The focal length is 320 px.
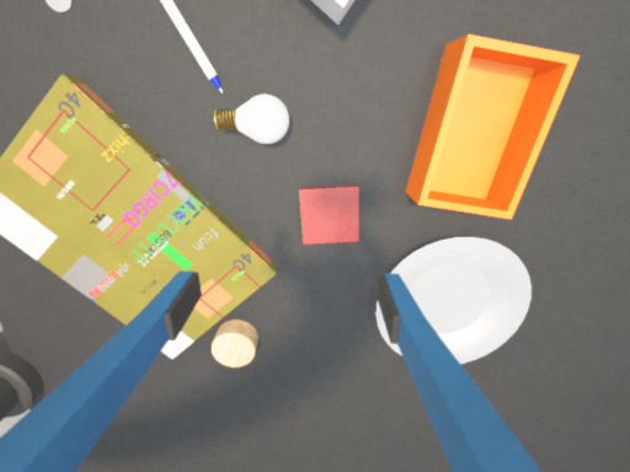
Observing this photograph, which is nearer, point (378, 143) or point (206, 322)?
point (378, 143)

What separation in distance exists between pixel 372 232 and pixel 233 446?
13.86 inches

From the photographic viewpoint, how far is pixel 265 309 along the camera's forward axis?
346mm

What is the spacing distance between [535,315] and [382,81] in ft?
0.971

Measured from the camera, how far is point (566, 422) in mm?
413

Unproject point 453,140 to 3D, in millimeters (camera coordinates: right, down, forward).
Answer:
(119, -82, 276)

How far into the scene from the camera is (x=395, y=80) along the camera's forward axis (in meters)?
0.260

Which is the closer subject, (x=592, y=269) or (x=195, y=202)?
(x=195, y=202)

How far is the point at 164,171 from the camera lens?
0.273 m

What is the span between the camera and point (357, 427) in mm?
416

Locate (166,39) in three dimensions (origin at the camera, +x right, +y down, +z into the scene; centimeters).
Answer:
(-11.6, -15.3, 24.9)

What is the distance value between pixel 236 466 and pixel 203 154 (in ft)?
1.400

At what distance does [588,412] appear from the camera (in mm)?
406

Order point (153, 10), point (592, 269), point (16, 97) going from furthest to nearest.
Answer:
1. point (592, 269)
2. point (16, 97)
3. point (153, 10)

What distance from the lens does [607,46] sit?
25.1cm

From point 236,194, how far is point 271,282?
0.319ft

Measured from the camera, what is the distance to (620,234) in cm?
31.3
